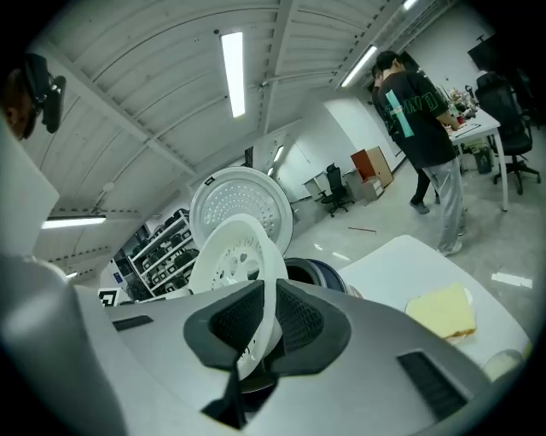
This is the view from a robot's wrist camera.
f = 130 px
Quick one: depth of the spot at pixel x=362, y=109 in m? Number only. 2.3
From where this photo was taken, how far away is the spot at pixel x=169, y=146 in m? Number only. 1.7
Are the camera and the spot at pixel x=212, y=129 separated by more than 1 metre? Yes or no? Yes.
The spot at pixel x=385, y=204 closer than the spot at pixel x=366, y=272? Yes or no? No.
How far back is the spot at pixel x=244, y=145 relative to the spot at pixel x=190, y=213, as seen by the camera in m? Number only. 2.6
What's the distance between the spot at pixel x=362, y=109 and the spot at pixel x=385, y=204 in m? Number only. 2.7
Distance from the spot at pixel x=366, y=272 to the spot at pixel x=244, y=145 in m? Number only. 3.3
